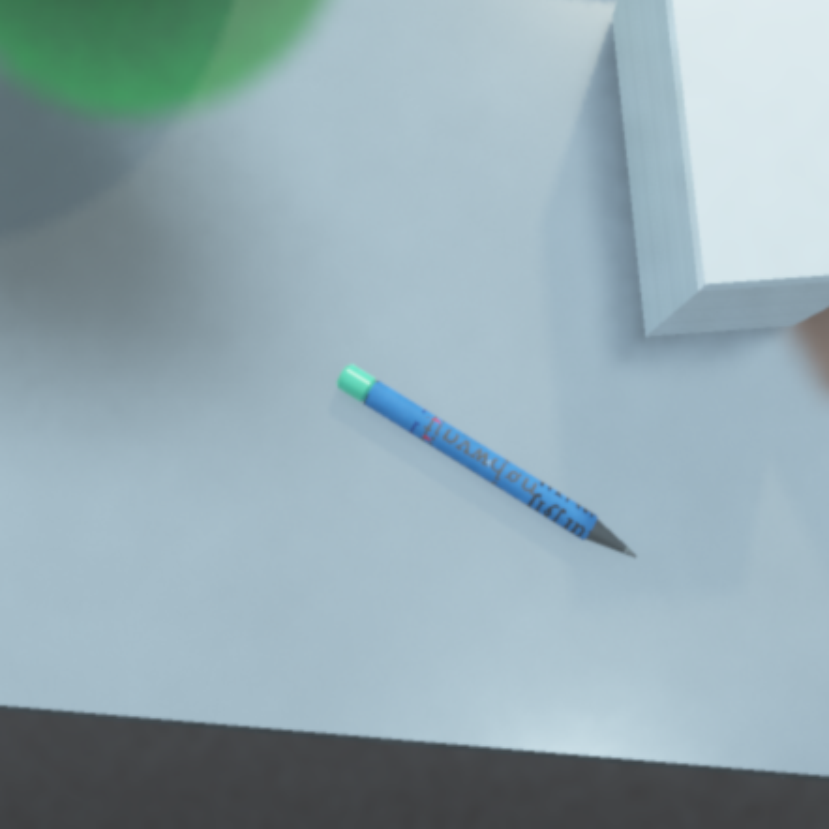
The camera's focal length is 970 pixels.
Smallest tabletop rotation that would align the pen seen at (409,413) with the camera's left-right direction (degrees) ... 32 degrees
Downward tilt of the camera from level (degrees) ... 84 degrees
